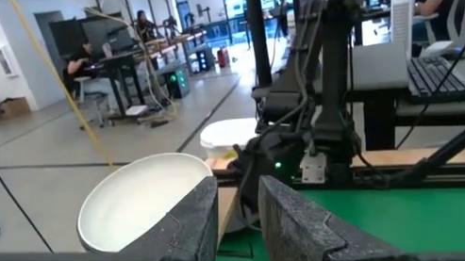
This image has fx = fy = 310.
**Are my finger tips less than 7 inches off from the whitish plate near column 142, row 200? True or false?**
False.

